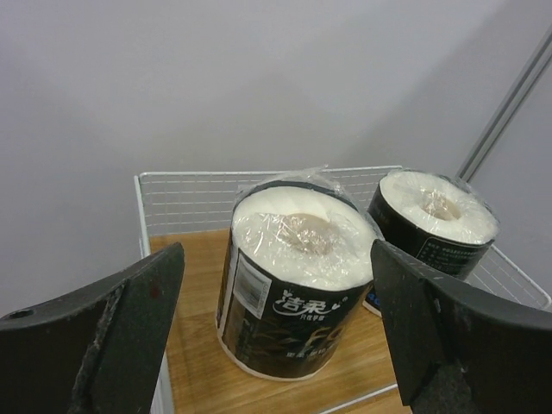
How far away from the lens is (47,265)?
583 mm

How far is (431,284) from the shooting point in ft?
0.308

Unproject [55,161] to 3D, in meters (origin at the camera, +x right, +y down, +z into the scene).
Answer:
(-0.322, -0.067, 0.479)

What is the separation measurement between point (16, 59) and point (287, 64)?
13.55 inches

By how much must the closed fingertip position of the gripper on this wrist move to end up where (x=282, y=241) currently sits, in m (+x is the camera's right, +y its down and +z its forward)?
(0.003, 0.000, 0.045)

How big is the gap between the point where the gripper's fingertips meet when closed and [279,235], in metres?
0.049

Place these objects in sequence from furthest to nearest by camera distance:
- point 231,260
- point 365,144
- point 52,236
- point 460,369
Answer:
point 365,144, point 52,236, point 231,260, point 460,369

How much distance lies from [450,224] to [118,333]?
23.5 centimetres

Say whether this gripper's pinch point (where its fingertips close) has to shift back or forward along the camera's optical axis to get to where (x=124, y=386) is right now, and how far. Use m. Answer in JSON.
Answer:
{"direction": "back", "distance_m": 0.057}

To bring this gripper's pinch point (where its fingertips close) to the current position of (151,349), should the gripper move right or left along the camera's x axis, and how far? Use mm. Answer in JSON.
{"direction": "left", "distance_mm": 41}

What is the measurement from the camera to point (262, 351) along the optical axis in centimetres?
21.6

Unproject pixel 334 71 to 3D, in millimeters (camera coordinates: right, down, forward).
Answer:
(87, -224, 549)

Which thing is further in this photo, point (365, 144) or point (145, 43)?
point (365, 144)

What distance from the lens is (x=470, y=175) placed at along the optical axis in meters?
0.834

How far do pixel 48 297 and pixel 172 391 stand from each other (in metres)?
0.550

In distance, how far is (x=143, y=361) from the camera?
0.105 meters

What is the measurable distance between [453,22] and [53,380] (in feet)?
2.294

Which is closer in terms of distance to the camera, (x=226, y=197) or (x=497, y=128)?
(x=226, y=197)

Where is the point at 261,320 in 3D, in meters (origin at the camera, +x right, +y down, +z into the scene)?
(-0.011, 0.066, 0.200)

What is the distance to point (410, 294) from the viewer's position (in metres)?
0.105

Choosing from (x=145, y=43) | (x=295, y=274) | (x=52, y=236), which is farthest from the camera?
(x=52, y=236)

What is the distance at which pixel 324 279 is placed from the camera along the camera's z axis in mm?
179

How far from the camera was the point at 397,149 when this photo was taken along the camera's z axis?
72.0 cm

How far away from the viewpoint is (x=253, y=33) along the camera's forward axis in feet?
1.529

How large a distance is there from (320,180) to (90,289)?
175mm

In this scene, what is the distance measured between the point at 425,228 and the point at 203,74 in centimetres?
37.7

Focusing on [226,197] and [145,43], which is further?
[226,197]
